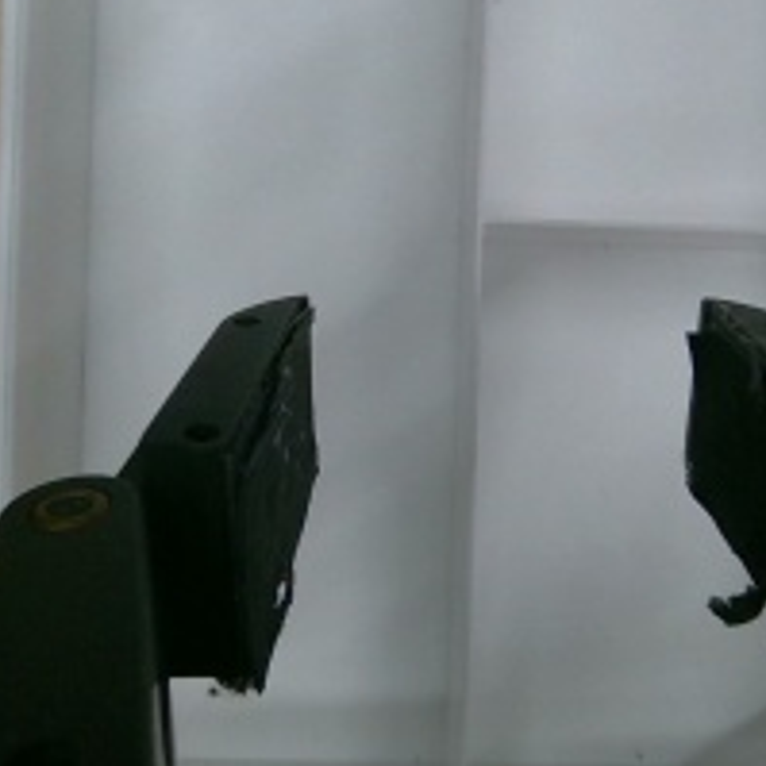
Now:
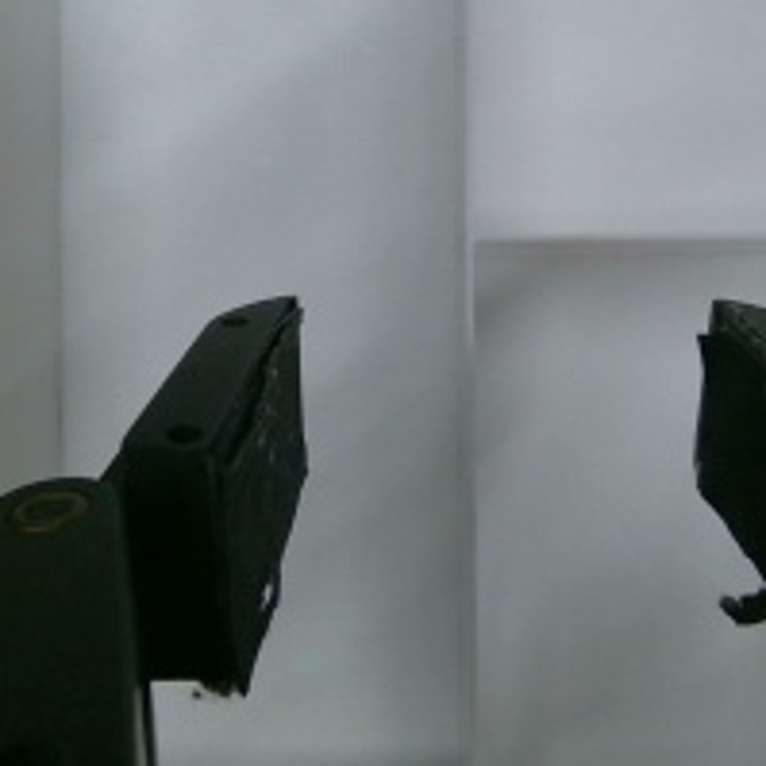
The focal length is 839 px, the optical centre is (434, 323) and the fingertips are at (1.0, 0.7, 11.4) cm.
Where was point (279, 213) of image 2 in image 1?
[297, 192]
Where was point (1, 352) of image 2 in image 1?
[38, 309]
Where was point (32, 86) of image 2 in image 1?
[73, 64]
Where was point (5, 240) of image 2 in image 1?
[45, 206]
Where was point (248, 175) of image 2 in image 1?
[269, 155]
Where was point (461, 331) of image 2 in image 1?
[467, 316]
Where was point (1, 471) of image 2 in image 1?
[32, 433]
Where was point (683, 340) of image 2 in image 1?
[668, 333]
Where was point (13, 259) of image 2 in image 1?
[51, 224]
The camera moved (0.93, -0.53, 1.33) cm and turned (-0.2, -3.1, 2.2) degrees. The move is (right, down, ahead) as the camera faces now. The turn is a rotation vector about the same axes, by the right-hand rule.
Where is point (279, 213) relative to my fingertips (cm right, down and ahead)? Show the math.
Match in image 1: (297, 192)
Lens distortion: small
Corrected for the turn = (297, 192) rotated by (0.2, 3.1, -2.2) degrees = (338, 194)
Parallax in x = 338 - 279 = 59 px
Pixels from centre = 338 - 434 = -96 px
Depth = (focal length * move right - pixels from centre * move ahead) / parallax = (839 * 0.93 - (-96) * 1.33) / 59 = (780.27 - (-127.68)) / 59 = 907.95 / 59 = 15.4 cm
Right of the camera = (x - centre x) * depth / focal length = (279 - 434) * 15.4 / 839 = -2.8 cm
Down from the camera = (y - centre y) * depth / focal length = (213 - 323) * 15.4 / 839 = -2.0 cm
From the fingertips = (right, down, depth) - fingertips = (-2.8, -2.0, 15.4) - (1.0, 0.7, 11.4) = (-3.8, -2.7, 4.0) cm
Between the fingers? no
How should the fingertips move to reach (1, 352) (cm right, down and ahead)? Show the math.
Match in image 1: (38, 309)
Lens distortion: small
Corrected for the turn = (38, 309) rotated by (0.2, 3.1, -2.2) degrees = (92, 320)
Parallax in x = 92 - 1 = 91 px
Pixels from centre = 92 - 434 = -342 px
Depth = (focal length * move right - pixels from centre * move ahead) / parallax = (839 * 0.93 - (-342) * 1.33) / 91 = (780.27 - (-454.86)) / 91 = 1235.13 / 91 = 13.6 cm
Right of the camera = (x - centre x) * depth / focal length = (1 - 434) * 13.6 / 839 = -7.0 cm
Down from the camera = (y - centre y) * depth / focal length = (352 - 323) * 13.6 / 839 = 0.5 cm
From the fingertips = (right, down, depth) - fingertips = (-7.0, 0.5, 13.6) - (1.0, 0.7, 11.4) = (-8.0, -0.2, 2.2) cm
Between the fingers? no
